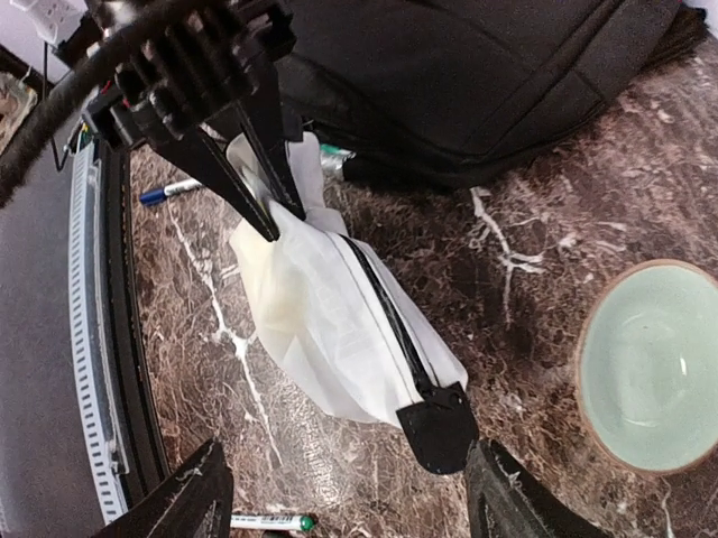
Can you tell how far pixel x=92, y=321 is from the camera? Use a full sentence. The estimated depth of pixel x=92, y=321 from the camera is 36.6 cm.
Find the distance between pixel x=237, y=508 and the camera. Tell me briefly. Along the camera's viewing axis, pixel x=237, y=508 is 26.6 cm out.
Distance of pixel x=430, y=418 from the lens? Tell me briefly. The photo places pixel x=430, y=418 at a depth of 14.9 cm.
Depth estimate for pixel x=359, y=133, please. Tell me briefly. In camera coordinates, pixel x=359, y=133 has a depth of 27.4 cm.
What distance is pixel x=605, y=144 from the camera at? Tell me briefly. From the lens, pixel x=605, y=144 is about 25.3 cm away.
